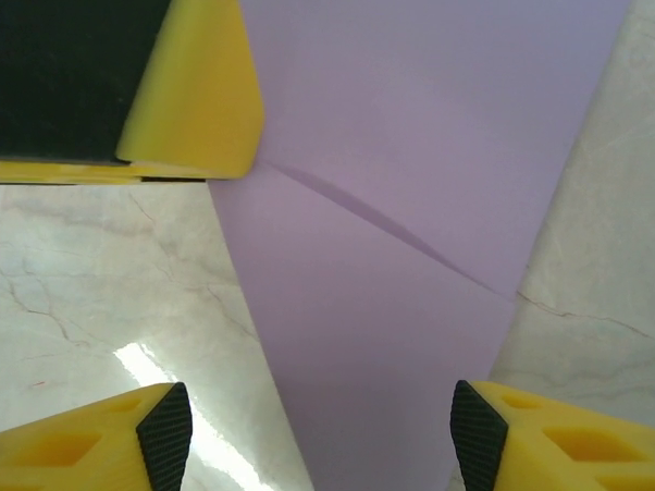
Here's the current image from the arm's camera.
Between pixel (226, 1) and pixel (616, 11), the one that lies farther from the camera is pixel (616, 11).
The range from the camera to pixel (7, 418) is 145 millimetres.
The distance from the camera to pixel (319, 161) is 143 millimetres.
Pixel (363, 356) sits 130 millimetres from the camera.
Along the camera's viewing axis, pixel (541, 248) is 126 millimetres out.
